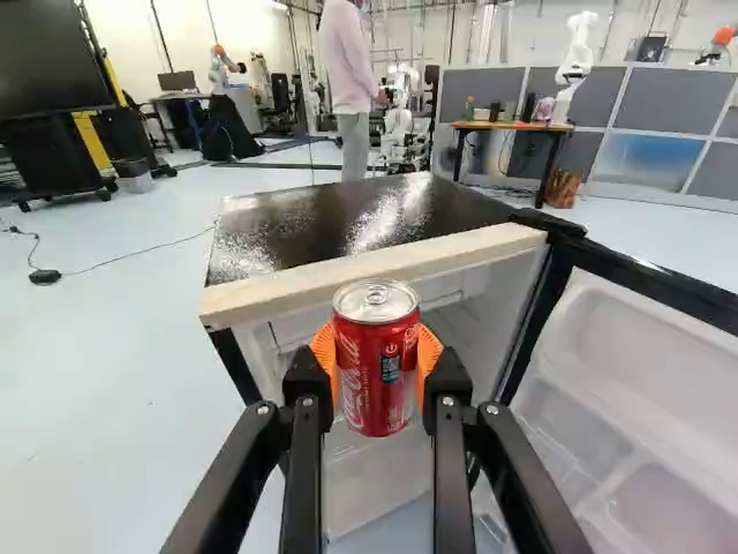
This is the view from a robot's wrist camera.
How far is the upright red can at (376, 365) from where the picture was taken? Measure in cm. 16.8
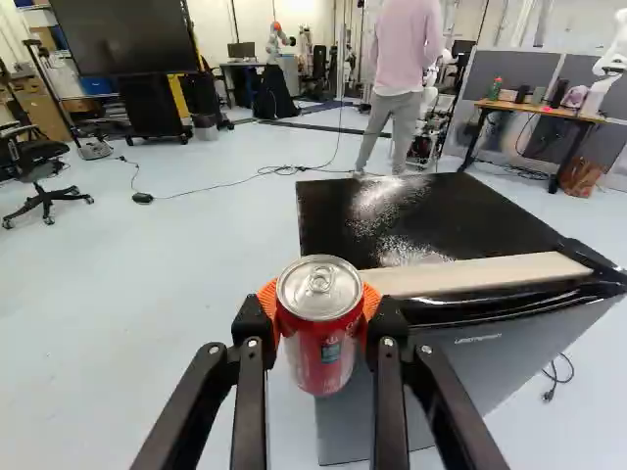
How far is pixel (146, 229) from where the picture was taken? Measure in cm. 180.7
